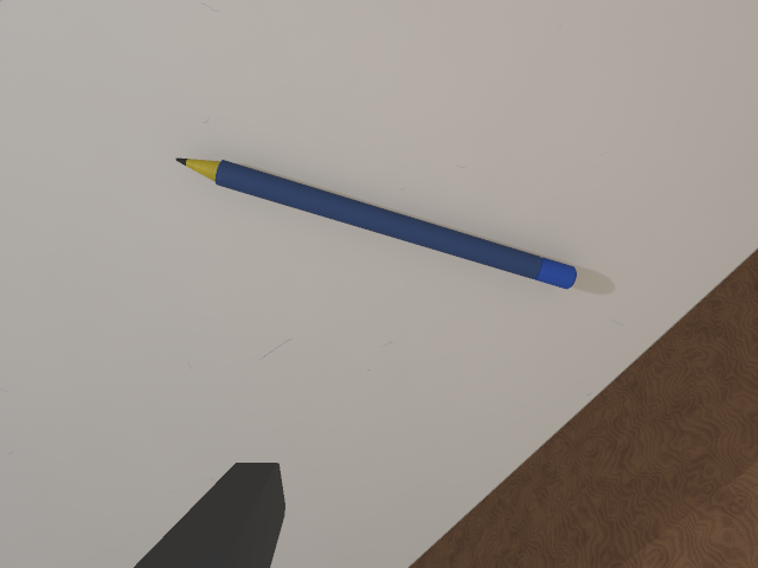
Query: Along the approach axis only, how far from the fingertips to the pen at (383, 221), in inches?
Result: I'd say 4.0 in.
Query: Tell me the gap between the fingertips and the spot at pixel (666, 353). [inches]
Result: Distance is 15.7 in.
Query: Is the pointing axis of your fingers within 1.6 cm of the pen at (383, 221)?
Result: No.
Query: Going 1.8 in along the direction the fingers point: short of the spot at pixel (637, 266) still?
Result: Yes.
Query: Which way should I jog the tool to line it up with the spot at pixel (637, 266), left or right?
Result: I'd say right.
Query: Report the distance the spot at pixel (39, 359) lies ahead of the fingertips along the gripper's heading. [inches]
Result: Around 4.3 in to go.
